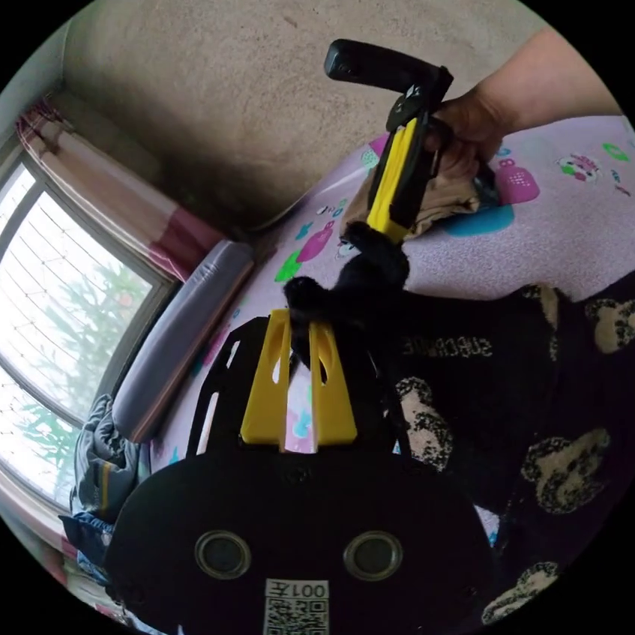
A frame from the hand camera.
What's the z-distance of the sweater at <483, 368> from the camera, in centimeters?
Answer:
14.2 centimeters
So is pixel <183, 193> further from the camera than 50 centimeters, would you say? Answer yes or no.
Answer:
Yes
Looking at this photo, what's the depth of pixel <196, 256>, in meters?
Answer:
0.872 meters
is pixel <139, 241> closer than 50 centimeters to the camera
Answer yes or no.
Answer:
No
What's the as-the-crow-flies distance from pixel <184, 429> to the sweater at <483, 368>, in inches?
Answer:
25.9 inches
